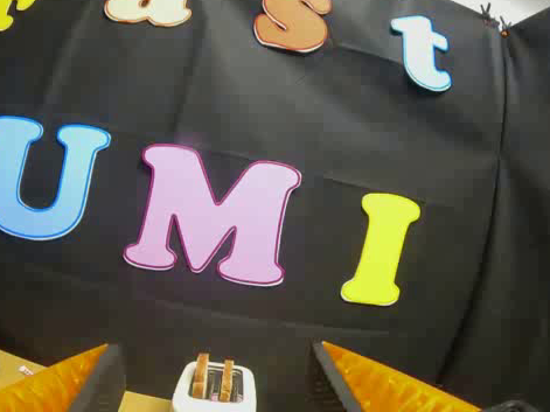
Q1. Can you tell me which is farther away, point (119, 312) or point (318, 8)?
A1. point (318, 8)

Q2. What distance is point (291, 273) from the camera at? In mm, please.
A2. 804

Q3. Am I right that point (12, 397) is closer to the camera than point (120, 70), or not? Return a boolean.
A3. true

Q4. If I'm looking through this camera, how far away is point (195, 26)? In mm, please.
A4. 824

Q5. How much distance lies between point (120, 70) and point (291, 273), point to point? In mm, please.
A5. 660

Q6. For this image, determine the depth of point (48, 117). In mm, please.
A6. 765

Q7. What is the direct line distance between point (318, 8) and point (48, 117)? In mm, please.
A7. 753

